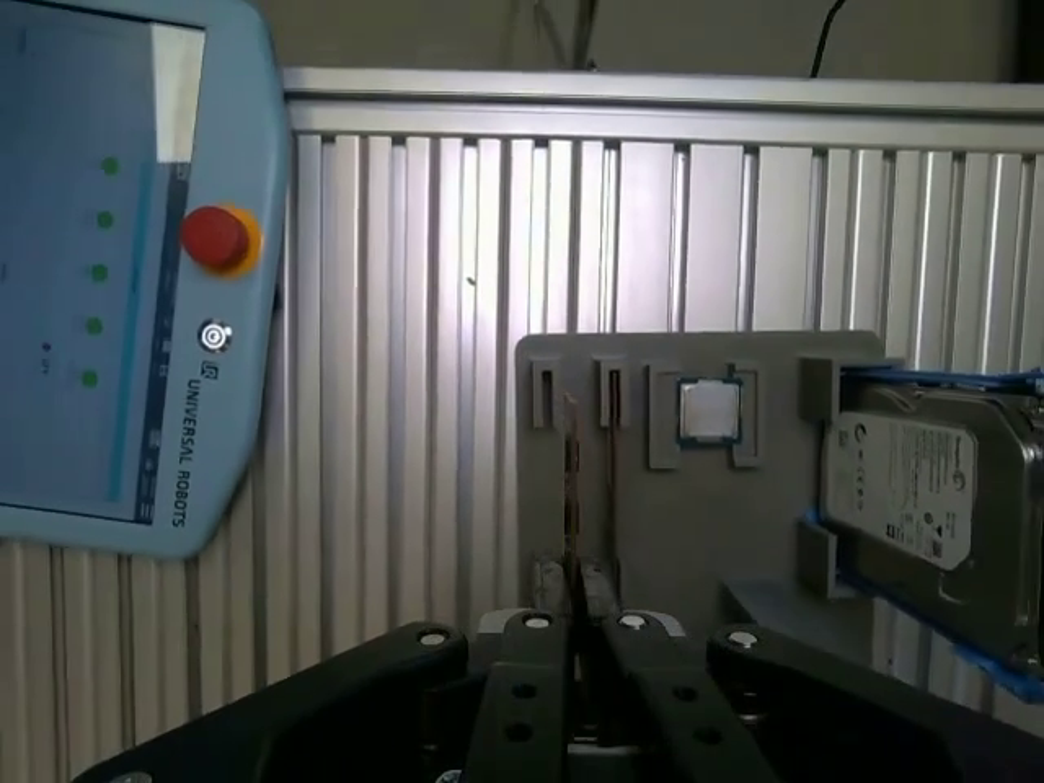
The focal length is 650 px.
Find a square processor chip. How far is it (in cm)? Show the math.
Position in the image: (705, 413)
Edge pixels: (709, 380), (709, 442)
Apparent span = 442 - 380 = 62 px
Real span ≈ 3.4 cm
Distance from the camera = focal length * real span / apparent span = 650 * 3.4 / 62 = 35.6 cm
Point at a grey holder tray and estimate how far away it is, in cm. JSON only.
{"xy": [669, 540], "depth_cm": 36.9}
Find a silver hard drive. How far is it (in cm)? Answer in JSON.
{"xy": [922, 491], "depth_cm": 27.6}
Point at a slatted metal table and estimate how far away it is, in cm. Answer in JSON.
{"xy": [426, 327], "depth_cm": 36.7}
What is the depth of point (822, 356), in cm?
36.2
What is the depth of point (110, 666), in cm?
38.1
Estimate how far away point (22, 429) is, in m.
0.339
